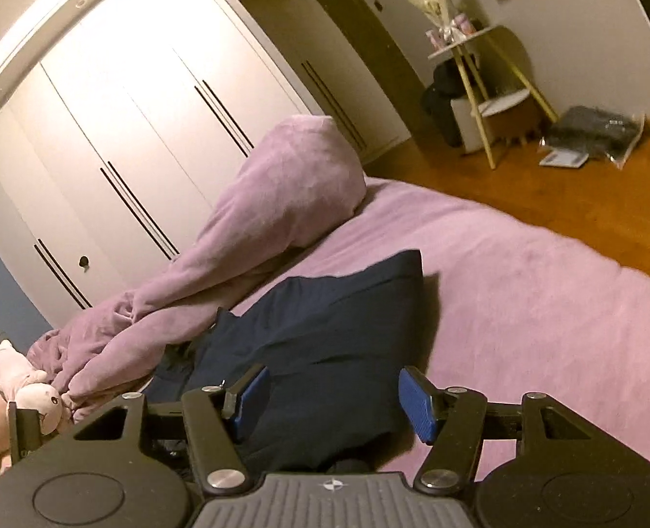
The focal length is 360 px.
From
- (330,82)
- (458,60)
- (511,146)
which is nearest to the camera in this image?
(458,60)

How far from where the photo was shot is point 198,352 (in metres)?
0.58

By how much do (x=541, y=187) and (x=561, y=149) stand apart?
308mm

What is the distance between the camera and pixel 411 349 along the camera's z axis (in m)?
0.28

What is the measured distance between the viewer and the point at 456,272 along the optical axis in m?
0.36

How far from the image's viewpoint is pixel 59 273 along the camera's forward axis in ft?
6.84

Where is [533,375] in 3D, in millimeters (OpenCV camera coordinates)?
(135, 70, 198)

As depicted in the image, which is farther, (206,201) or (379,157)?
(379,157)

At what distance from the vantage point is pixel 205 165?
2103 mm

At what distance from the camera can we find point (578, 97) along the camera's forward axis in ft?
4.36

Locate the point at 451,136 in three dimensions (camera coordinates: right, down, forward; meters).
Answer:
(0.800, -0.829, 2.125)

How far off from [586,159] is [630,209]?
0.46 meters

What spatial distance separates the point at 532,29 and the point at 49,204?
307.3cm

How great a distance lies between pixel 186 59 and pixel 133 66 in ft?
1.17

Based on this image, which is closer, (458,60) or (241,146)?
(458,60)

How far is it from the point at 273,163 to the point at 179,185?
1.63 m

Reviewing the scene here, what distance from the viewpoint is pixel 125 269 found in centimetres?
218.5

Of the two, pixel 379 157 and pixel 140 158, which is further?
pixel 379 157

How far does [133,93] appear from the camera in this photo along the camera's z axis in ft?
6.14

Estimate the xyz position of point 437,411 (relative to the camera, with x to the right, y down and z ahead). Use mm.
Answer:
(30, 38, 86)

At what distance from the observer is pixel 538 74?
1.49 m

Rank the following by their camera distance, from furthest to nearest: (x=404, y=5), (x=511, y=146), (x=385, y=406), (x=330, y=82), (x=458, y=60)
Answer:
(x=330, y=82) > (x=404, y=5) > (x=511, y=146) > (x=458, y=60) > (x=385, y=406)

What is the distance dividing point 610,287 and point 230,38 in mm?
2338
